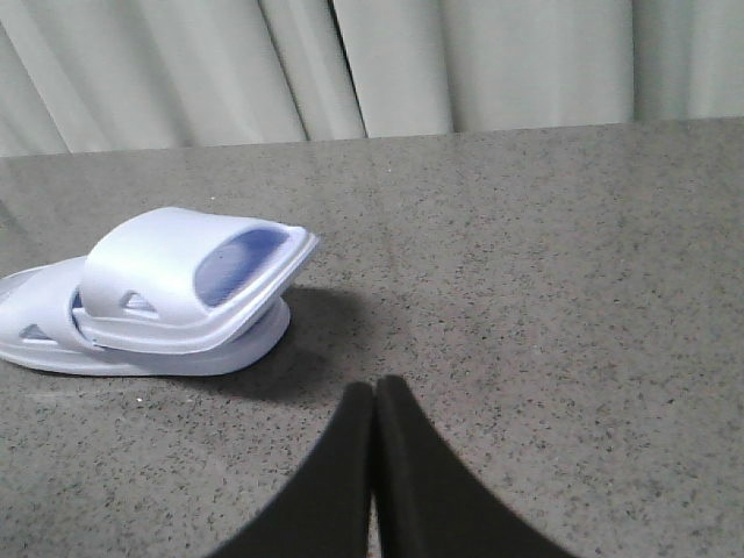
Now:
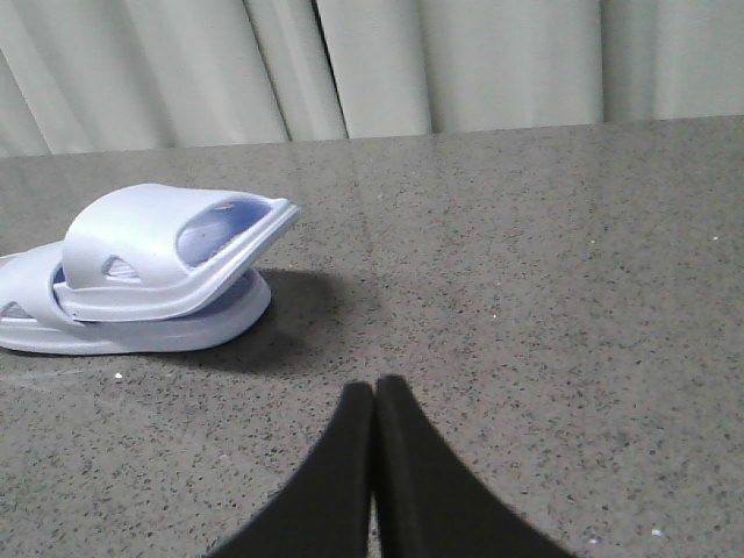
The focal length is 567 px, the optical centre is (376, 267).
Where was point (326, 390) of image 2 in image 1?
hidden
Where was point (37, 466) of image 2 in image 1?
[61, 496]
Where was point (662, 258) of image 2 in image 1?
[695, 281]
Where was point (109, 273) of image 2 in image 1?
[128, 306]
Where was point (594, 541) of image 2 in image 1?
out of view
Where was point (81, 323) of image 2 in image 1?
[101, 348]
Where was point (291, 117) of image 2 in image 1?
[308, 116]
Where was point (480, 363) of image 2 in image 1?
[505, 397]
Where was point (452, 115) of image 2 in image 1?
[474, 114]
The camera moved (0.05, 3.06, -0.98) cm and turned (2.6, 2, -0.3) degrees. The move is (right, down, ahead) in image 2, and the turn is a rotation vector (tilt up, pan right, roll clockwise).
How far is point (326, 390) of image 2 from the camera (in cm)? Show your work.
In image 1: hidden, so can't triangulate
Estimated depth ≈ 32.0 cm
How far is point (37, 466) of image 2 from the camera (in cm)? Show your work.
In image 1: (61, 496)
Lens distortion: small
Corrected for the turn = (61, 496) rotated by (-2.6, -2, 0.3) degrees = (27, 530)
Parallax in y = 530 − 466 = 64 px
Pixels from centre = 530 − 267 = 263 px
Depth = (focal length × move down − pixels from centre × move ahead) / parallax = (567 × 3.06 − 263 × (-0.98)) / 64 = (1735.02 − (-257.74)) / 64 = 1992.76 / 64 = 31.1 cm
